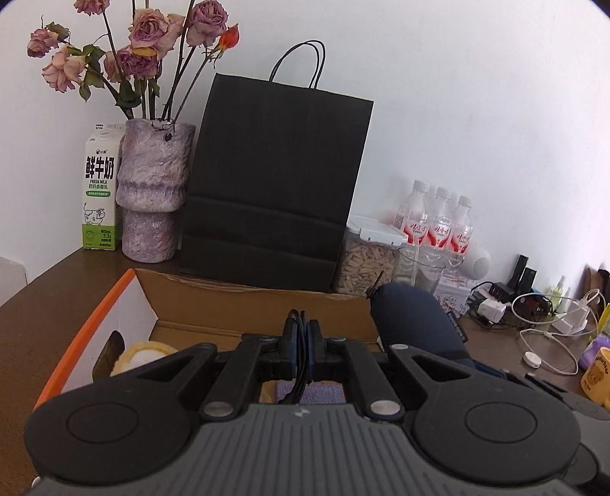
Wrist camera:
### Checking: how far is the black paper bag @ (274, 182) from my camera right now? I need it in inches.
Its depth is about 16.4in.

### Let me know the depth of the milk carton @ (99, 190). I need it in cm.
Roughly 40.1cm.

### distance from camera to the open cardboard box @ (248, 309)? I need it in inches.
That's 12.3in.

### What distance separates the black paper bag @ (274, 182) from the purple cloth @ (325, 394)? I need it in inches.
Estimated: 11.8in.

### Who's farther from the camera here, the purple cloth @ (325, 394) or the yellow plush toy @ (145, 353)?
The purple cloth, by depth.

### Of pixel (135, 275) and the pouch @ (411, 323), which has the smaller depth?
The pouch @ (411, 323), it seems.

